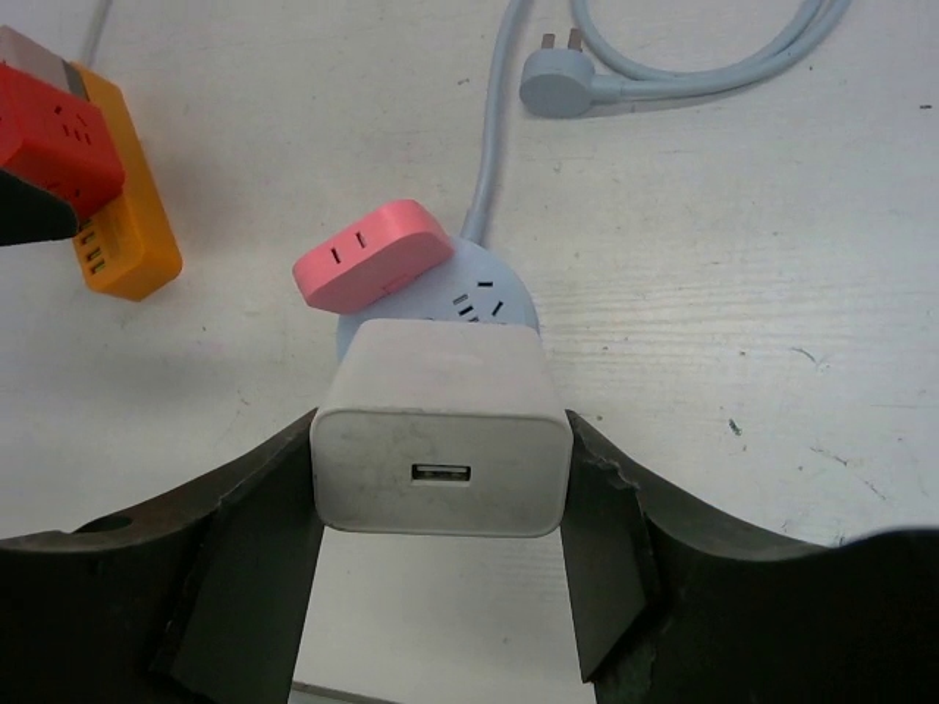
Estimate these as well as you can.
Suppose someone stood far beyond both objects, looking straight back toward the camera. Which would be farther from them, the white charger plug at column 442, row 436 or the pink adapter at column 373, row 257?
the white charger plug
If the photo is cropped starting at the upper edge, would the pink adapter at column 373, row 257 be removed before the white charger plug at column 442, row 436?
yes
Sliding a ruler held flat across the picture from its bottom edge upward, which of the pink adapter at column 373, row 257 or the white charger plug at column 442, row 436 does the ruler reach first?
the white charger plug
